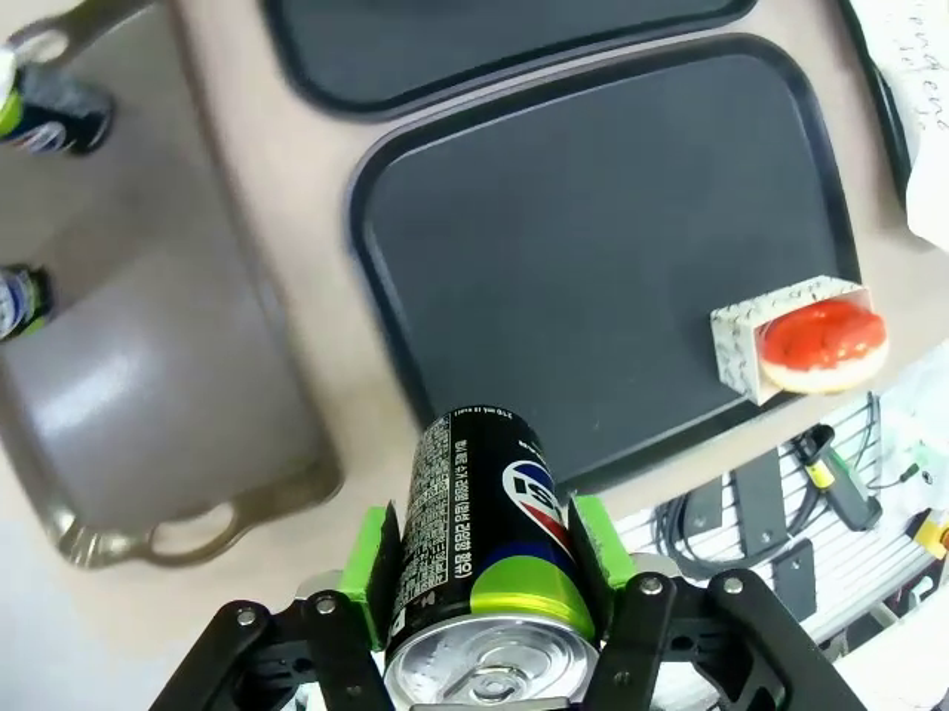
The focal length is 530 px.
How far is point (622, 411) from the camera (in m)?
0.362
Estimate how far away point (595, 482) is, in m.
0.373
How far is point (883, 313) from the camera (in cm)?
36.4
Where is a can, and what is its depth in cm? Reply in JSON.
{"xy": [493, 622], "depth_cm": 9.2}
